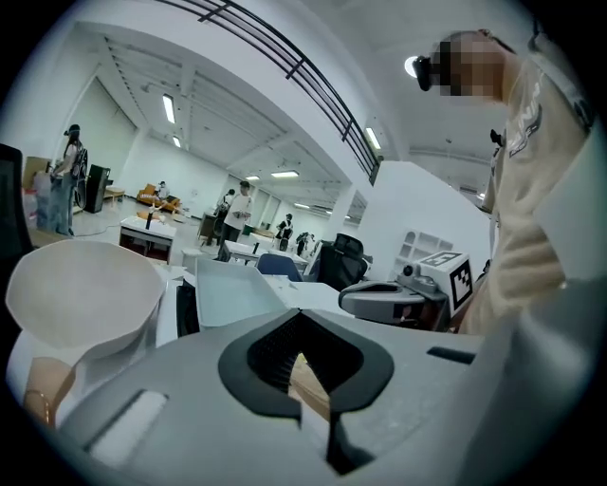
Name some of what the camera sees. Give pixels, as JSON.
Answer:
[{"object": "pan", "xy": [231, 292]}]

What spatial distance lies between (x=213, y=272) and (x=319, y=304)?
1.613 feet

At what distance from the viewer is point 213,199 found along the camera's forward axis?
477.2 cm

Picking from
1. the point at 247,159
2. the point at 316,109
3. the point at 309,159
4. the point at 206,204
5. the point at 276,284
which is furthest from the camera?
the point at 206,204

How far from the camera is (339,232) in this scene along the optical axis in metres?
2.839

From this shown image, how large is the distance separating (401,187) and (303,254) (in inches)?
158.04

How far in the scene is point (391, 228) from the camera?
278.8 centimetres

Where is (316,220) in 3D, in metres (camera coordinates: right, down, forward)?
(0.551, -0.787, 5.608)

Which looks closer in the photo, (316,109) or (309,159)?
(316,109)

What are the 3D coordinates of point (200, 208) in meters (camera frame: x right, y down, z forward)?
(-3.748, -1.189, 4.586)

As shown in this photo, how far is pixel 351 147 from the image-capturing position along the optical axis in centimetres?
262.6

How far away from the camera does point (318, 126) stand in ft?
5.774

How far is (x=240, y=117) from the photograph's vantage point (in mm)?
2035

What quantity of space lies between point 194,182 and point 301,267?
15.802ft

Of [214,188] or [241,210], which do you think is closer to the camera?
[241,210]

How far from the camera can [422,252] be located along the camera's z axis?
7.233 ft

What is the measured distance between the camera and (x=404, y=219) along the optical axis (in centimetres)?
262.8

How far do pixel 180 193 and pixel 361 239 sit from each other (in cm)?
596.1
